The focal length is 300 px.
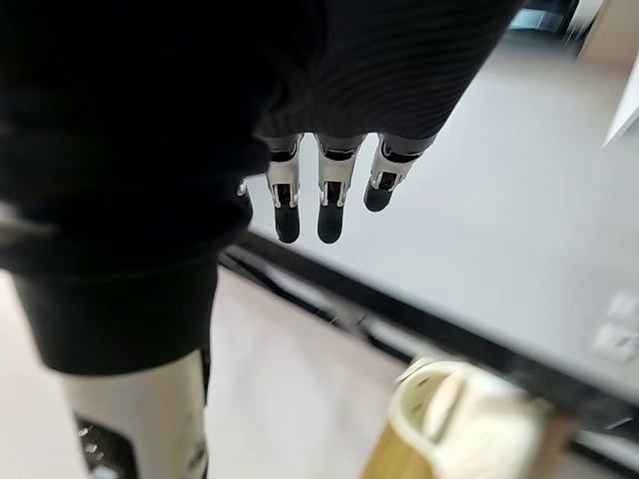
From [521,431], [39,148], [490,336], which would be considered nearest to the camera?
[39,148]

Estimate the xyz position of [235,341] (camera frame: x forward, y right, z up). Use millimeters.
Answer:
(570, -144, -170)

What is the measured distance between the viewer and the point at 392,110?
0.068 m

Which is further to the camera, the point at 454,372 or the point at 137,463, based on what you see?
the point at 454,372

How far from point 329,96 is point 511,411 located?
0.253 meters

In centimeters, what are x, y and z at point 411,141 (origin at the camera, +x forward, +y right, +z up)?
(8.6, 2.9, 3.2)

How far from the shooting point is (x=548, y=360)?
222mm

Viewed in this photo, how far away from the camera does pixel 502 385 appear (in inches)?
8.17

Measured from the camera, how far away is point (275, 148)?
0.345ft

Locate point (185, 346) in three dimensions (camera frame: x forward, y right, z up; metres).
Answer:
(0.060, -0.025, -0.019)

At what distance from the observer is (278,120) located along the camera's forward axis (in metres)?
0.068

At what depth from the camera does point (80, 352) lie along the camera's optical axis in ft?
0.166

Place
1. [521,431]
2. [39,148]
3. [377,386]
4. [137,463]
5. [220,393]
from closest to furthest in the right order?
[39,148] < [137,463] < [521,431] < [377,386] < [220,393]

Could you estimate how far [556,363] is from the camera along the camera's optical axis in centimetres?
22.4

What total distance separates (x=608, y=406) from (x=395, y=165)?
198 millimetres

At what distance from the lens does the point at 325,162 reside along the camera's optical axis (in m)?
0.131

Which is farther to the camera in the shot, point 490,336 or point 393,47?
point 490,336

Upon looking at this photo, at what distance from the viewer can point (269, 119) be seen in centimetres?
6.5

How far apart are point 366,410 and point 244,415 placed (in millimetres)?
210

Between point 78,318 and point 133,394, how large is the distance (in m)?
0.018

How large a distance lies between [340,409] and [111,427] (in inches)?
18.29

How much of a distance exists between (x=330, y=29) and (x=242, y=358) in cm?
56.9

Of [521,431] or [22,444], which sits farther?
[22,444]
